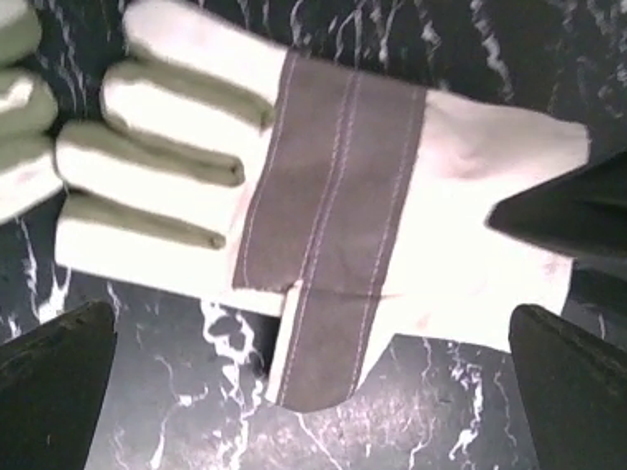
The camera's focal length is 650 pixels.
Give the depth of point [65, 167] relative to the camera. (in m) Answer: About 0.302 metres.
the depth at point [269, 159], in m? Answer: About 0.330 metres.
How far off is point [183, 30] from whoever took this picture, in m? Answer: About 0.320 metres.
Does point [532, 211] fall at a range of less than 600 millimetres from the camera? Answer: Yes.
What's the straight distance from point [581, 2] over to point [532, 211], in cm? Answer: About 19.8 centimetres.
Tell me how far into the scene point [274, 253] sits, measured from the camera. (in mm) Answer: About 333 millimetres.
